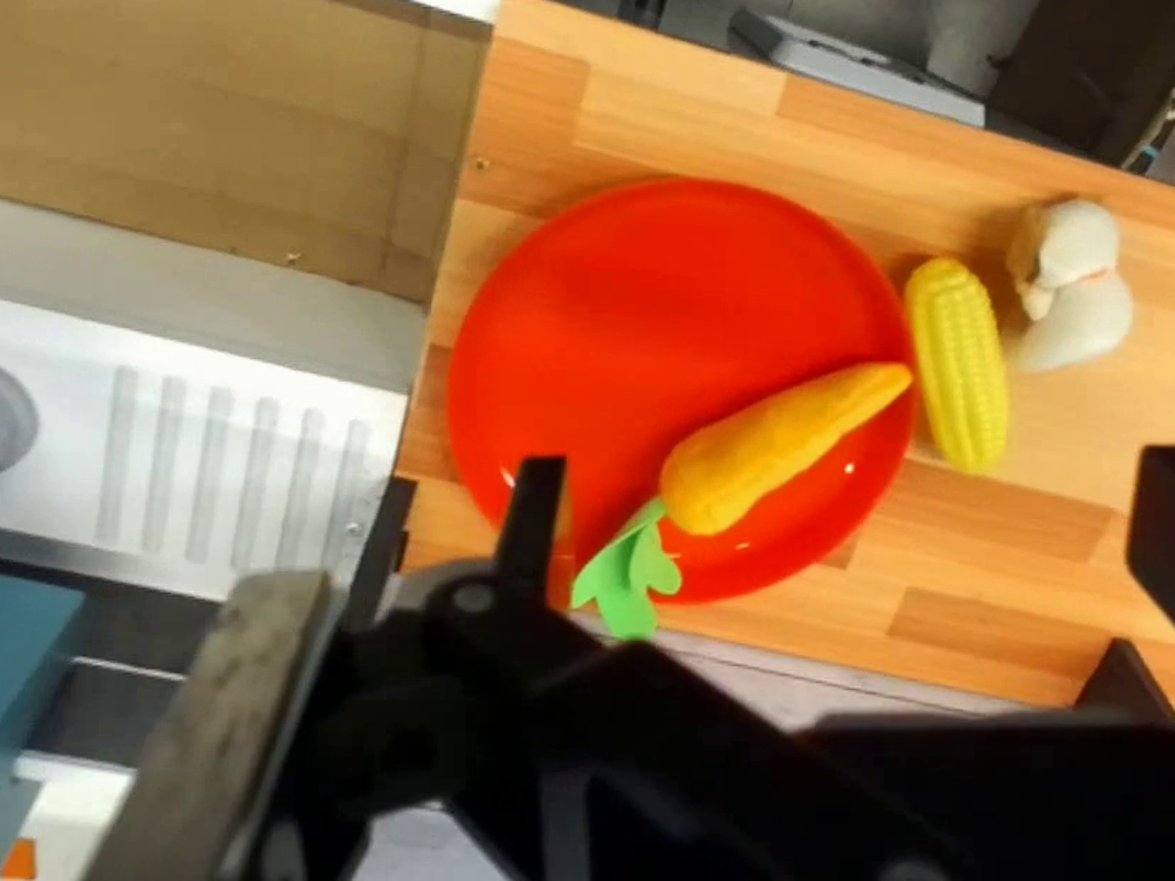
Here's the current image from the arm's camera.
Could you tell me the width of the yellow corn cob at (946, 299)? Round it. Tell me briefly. Around 0.03 m across.
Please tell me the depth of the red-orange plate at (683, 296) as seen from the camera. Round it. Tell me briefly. Around 0.42 m.
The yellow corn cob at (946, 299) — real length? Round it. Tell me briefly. About 0.09 m, I think.
